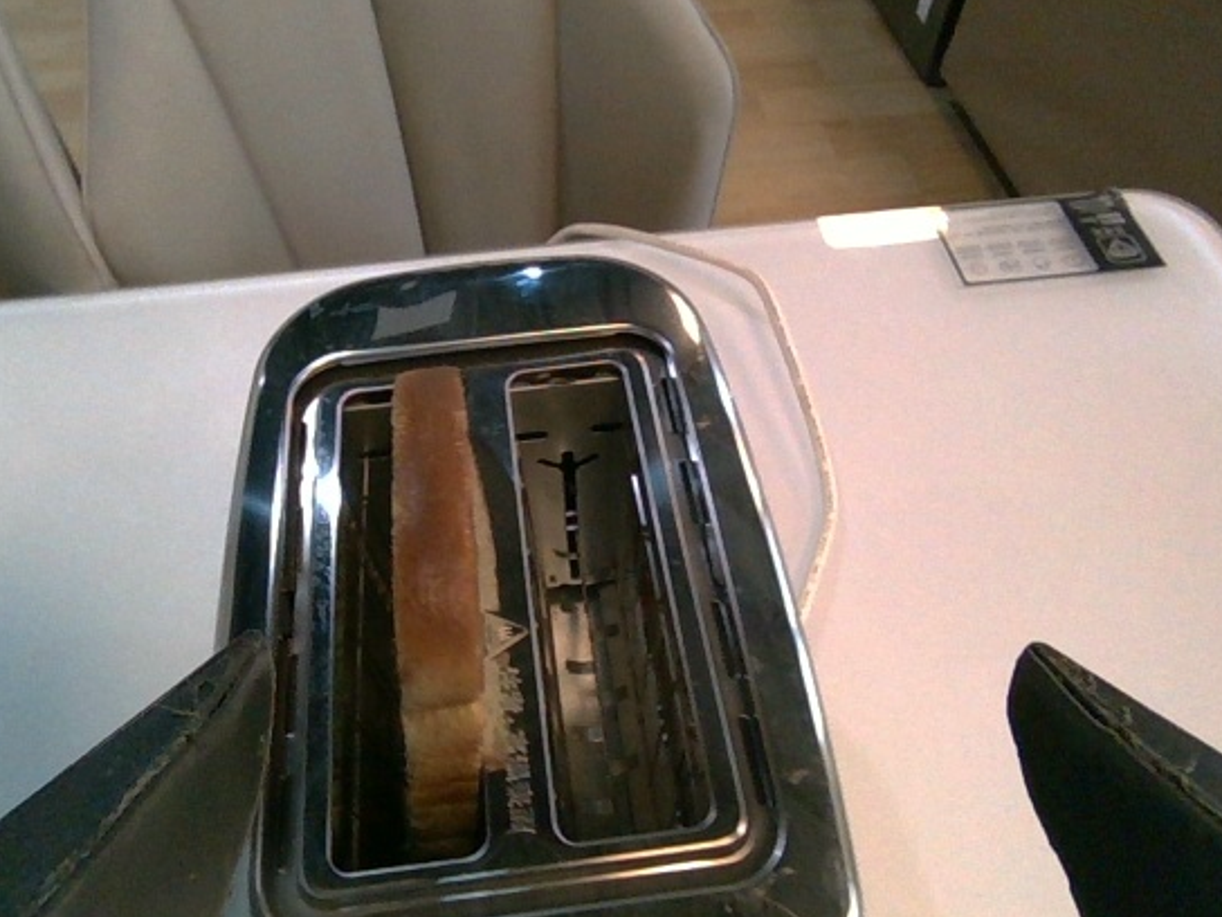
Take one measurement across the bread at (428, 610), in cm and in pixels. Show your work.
True size ≈ 2.0 cm
Opposite edges: (394, 611), (484, 610)
Apparent size = √((484 - 394)² + (611 - 610)²) = 90 px
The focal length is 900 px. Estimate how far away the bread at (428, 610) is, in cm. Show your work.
Depth = focal length · true size / apparent size = 900 · 2.0 / 90 = 20.0 cm
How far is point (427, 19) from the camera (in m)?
0.705
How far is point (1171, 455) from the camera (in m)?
0.498
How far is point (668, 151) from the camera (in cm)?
74.2
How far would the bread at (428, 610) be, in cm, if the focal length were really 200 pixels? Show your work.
Depth = focal length · true size / apparent size = 200 · 2.0 / 90 = 4.4 cm
